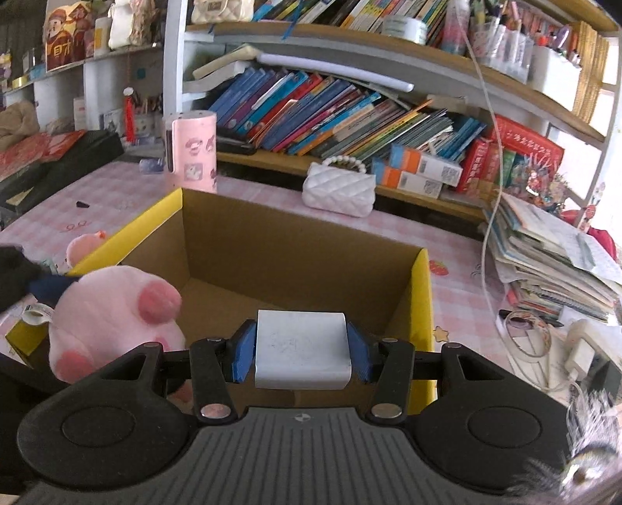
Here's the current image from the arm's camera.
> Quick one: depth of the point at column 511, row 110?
Around 0.540 meters.
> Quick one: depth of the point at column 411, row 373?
Around 0.071 meters.
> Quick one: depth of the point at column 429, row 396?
Around 0.119 meters.
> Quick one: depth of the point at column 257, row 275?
Around 0.298 meters.
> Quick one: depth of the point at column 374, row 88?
Around 0.492 meters.
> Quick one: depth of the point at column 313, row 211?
Around 0.505 meters.
